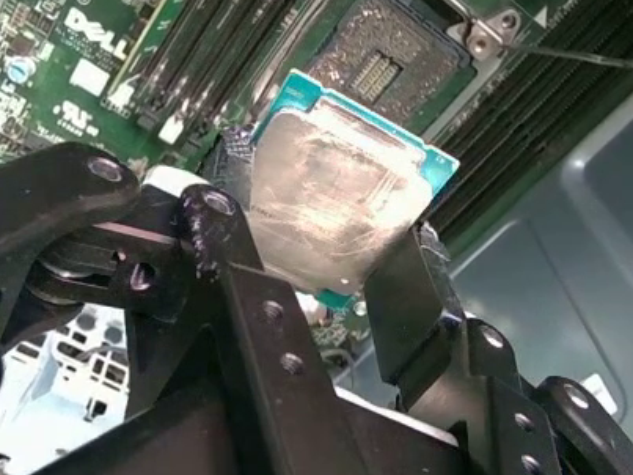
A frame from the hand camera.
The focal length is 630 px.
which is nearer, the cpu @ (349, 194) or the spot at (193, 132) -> cpu @ (349, 194)
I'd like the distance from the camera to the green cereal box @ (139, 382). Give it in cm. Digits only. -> not in the image
